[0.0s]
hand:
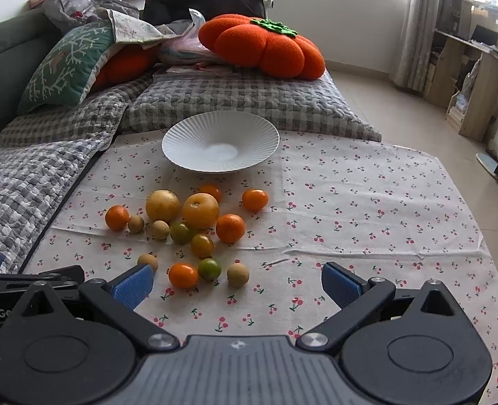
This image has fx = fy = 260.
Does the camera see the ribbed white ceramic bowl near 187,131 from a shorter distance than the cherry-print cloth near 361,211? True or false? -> false
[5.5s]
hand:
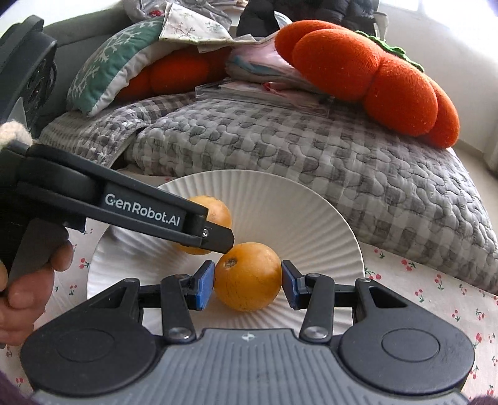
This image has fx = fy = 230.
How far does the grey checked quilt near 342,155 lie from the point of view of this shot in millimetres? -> about 229 mm
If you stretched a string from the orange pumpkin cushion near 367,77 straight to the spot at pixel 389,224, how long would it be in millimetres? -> about 185 mm
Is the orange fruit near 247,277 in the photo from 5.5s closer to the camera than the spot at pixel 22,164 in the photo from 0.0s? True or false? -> true
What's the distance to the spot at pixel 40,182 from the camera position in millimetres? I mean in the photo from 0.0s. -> about 357 mm
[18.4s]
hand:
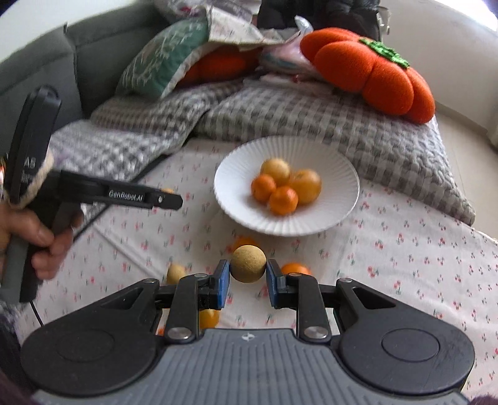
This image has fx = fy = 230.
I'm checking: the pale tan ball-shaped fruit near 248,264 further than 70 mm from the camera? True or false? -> true
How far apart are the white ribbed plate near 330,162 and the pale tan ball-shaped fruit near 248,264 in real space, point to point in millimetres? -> about 280 mm
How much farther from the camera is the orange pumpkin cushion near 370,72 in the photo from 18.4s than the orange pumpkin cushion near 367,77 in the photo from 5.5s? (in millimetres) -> 122 mm
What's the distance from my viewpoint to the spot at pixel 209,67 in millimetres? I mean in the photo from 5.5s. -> about 454 mm
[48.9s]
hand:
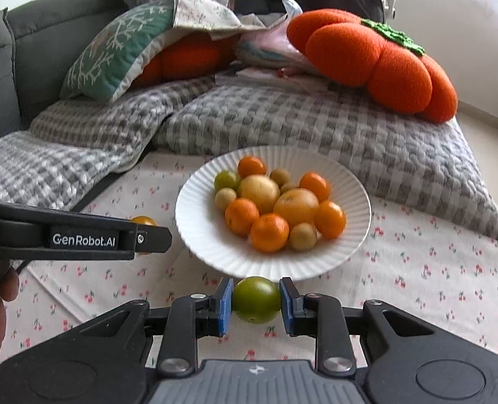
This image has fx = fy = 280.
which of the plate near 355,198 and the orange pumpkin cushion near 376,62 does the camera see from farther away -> the orange pumpkin cushion
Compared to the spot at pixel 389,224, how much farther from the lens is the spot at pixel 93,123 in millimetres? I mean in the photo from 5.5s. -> about 157 mm
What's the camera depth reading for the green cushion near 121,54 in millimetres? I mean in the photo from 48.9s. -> about 450 mm
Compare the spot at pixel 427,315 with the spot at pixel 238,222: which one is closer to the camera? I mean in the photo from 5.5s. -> the spot at pixel 427,315
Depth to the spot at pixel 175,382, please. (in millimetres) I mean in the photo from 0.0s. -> about 42 mm
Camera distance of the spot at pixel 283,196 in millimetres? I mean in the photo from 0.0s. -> about 405 mm
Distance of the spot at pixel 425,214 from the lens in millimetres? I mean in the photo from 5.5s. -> about 182 mm
